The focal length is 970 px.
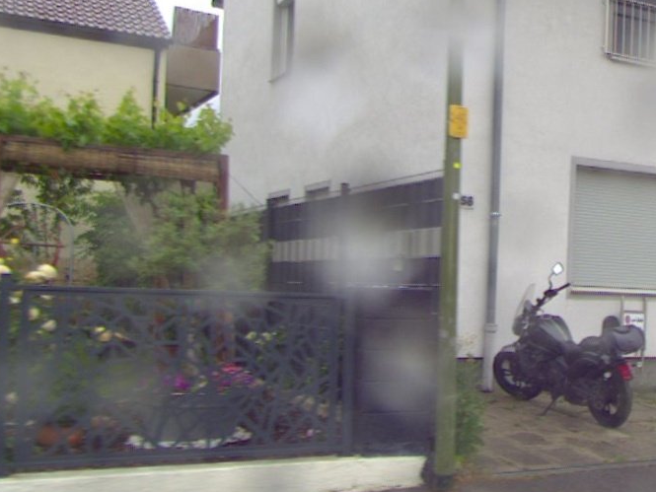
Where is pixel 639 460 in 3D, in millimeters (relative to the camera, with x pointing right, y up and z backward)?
(2621, -1745, -7838)

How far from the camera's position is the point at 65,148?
1019cm

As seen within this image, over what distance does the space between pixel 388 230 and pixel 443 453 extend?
205 cm

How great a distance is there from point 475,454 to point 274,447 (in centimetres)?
165

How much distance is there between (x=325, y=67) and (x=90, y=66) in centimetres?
1046

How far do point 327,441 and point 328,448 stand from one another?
0.13m

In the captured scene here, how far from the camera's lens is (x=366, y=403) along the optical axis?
6.55 m

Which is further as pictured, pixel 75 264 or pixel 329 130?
pixel 75 264

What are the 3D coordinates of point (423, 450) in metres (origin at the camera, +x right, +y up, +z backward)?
(0.66, -1.34, -6.58)

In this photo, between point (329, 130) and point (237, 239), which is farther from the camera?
point (329, 130)

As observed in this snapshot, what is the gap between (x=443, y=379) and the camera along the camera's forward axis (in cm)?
649

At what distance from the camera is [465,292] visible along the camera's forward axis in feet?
35.5

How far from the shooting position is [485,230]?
1075cm

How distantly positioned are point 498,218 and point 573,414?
3065 millimetres

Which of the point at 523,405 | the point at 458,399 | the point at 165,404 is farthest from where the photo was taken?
the point at 523,405

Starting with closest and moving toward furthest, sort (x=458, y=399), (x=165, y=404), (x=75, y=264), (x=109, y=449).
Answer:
(x=165, y=404) → (x=109, y=449) → (x=458, y=399) → (x=75, y=264)

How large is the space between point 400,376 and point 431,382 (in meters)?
0.23

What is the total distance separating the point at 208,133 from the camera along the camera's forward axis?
10915 mm

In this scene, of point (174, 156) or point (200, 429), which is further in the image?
point (174, 156)

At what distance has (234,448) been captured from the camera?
6428 millimetres

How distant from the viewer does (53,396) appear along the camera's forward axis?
7084mm

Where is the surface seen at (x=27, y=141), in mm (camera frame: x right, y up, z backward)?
(-2817, 954, -10092)

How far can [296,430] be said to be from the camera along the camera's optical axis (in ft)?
23.2
